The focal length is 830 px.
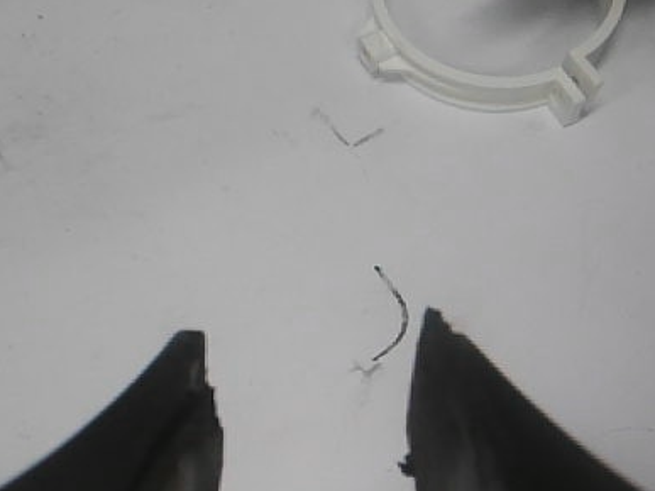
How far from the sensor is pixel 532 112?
39.1 cm

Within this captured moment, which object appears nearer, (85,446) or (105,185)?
(85,446)

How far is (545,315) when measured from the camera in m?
0.349

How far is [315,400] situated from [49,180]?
0.158m

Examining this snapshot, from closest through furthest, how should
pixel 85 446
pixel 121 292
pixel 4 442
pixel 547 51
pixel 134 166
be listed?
pixel 85 446, pixel 4 442, pixel 121 292, pixel 134 166, pixel 547 51

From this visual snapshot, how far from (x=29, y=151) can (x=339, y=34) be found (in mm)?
159

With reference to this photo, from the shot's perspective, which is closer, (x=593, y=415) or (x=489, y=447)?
(x=489, y=447)

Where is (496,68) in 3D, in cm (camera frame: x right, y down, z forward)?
(8.2, -8.6, 40.1)

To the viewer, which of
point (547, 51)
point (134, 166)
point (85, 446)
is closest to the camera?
point (85, 446)

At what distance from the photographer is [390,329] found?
348 mm

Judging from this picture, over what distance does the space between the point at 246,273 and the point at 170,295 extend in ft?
0.110

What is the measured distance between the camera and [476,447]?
94mm

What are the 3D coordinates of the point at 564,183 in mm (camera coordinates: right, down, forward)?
(107, -28, 375)

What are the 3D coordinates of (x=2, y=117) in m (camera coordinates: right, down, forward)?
(-0.154, -0.061, 0.392)

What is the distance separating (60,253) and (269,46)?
0.142 meters

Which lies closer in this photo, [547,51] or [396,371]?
[396,371]

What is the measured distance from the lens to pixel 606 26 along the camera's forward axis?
39.0 centimetres

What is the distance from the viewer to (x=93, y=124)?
390mm

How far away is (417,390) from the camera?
0.127m

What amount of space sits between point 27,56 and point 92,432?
1.171 ft

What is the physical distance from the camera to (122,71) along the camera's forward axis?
40.2 cm

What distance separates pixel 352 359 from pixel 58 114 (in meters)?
0.183

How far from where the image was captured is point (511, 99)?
1.258 ft
